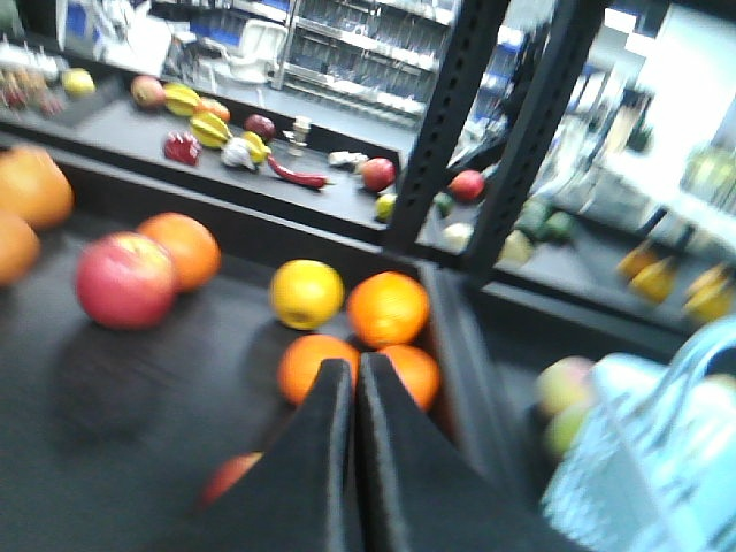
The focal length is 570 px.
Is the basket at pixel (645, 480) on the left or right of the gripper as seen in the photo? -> Right
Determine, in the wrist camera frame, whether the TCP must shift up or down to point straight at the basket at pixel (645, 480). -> Down
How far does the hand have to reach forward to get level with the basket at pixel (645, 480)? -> About 19.1 cm
